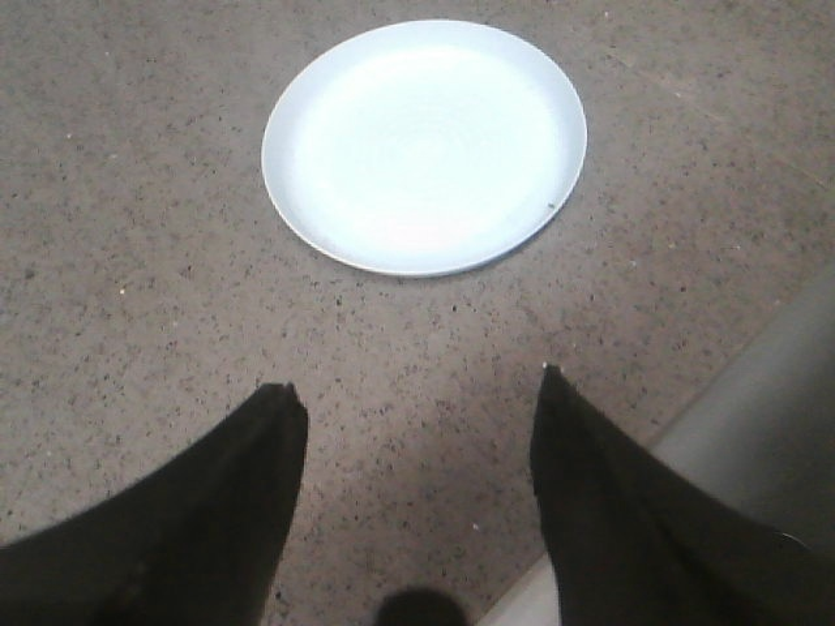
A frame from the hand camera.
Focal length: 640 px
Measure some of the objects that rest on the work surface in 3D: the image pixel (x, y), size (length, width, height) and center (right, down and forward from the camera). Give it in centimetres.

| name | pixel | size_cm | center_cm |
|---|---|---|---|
| white plate | [419, 148] | [17.5, 17.1, 1.7] | [0.2, -9.9, 36.8] |

